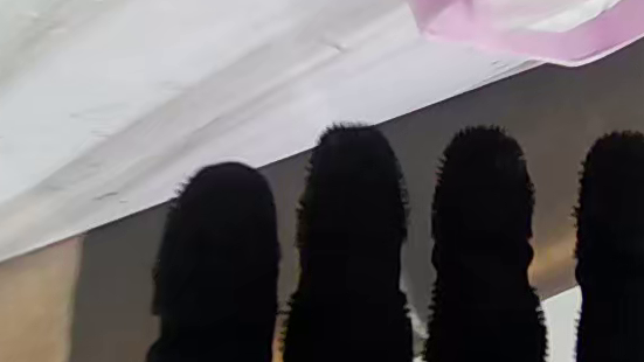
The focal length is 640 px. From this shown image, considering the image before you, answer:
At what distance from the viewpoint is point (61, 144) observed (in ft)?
1.103

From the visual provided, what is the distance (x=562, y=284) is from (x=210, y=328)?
43.1cm

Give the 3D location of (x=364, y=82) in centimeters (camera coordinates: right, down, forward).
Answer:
(2.8, -6.1, 40.4)

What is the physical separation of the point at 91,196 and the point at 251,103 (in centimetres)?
13.3

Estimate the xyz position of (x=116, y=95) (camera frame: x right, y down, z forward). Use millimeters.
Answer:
(-85, -37, 302)

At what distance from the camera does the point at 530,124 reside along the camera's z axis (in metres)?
0.503

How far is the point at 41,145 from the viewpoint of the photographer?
329 millimetres

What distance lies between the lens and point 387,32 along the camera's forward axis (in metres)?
0.339

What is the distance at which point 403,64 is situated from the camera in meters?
0.401

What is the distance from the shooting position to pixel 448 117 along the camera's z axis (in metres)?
0.511

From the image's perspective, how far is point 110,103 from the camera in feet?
1.010

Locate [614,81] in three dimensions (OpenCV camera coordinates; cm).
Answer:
(24.8, -8.6, 51.0)

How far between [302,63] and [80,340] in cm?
28.5

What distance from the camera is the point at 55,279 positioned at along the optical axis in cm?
50.9

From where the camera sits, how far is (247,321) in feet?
0.298
